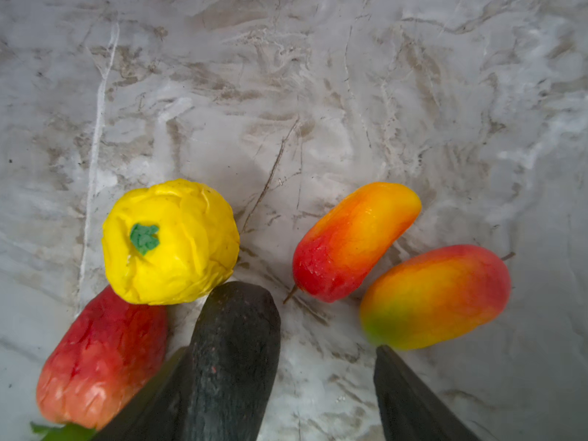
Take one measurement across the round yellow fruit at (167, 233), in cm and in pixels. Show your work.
Actual size ≈ 5.7 cm
Endpoints: (155, 185), (184, 302)
Size in the image = √((184 − 155)² + (302 − 185)²) = 121 px
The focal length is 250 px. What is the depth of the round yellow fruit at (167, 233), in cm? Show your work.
Distance = focal length × actual size / size in the image = 250 × 5.7 / 121 = 11.8 cm
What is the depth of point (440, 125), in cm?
18.4
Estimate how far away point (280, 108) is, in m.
0.19
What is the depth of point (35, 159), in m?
0.19
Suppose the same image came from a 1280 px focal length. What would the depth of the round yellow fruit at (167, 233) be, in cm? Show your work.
Distance = focal length × actual size / size in the image = 1280 × 5.7 / 121 = 60.3 cm
